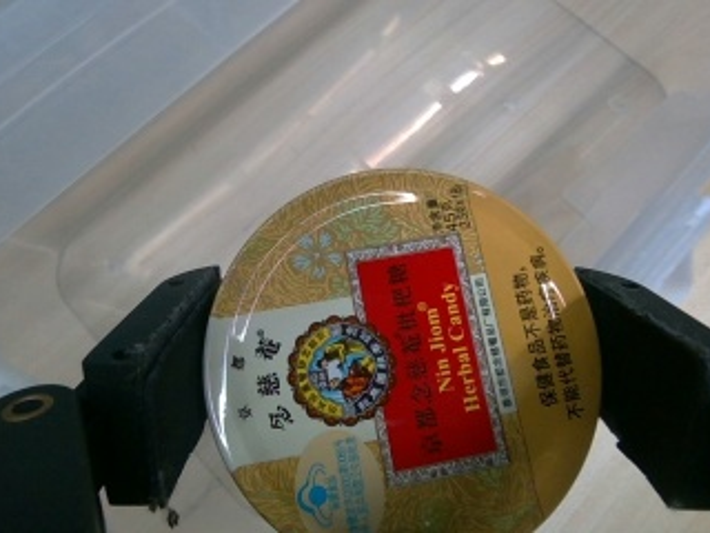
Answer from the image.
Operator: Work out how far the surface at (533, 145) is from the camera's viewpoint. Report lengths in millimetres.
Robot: 253 millimetres.
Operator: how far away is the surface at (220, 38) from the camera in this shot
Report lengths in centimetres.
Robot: 26.3 centimetres.
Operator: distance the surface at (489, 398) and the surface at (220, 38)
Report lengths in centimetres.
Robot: 25.5 centimetres.
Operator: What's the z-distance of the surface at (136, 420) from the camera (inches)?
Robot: 2.6 inches.
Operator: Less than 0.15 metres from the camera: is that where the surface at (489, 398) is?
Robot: Yes.
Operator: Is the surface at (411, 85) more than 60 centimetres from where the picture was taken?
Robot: No.
